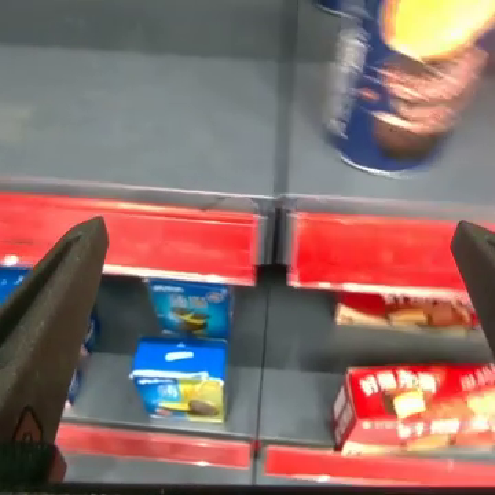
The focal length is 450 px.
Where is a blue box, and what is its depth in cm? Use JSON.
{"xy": [178, 369], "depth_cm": 47.4}
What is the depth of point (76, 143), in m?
0.256
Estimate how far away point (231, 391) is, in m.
0.551
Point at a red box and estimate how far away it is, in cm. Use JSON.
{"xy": [420, 406], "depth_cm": 45.3}
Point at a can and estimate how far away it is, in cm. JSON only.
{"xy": [410, 61], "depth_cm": 19.4}
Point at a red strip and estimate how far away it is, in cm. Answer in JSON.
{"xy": [312, 465], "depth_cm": 50.8}
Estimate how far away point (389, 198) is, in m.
0.229
